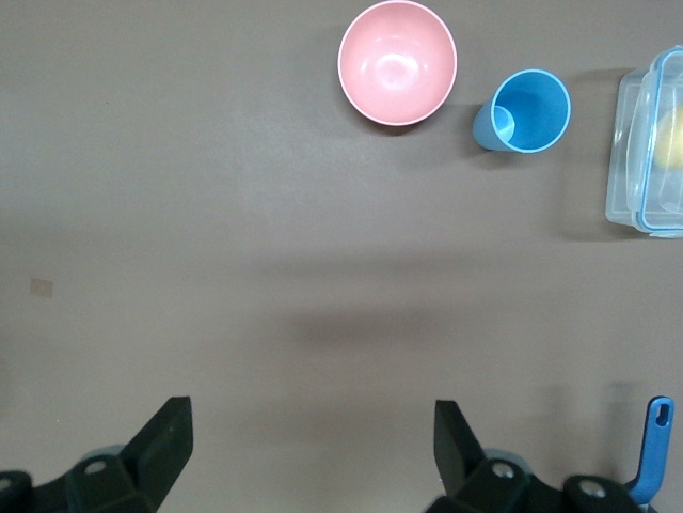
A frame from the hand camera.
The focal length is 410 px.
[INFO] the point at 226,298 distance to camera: 557 mm
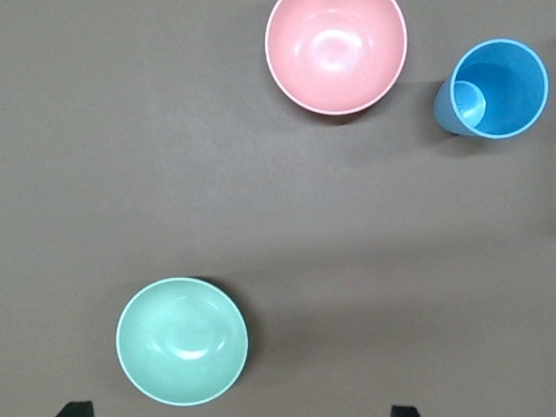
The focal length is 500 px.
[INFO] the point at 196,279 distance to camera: 529 mm
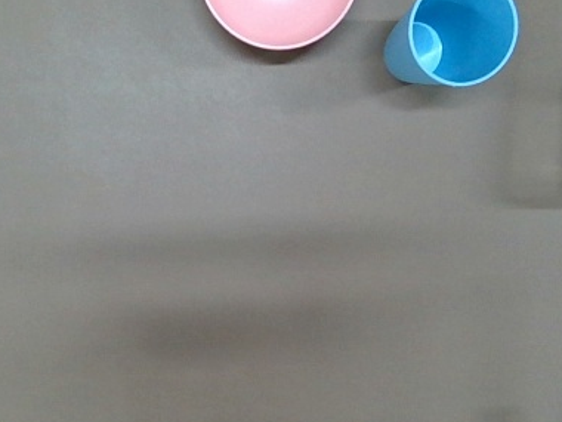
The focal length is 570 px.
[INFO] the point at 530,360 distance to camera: 608 mm
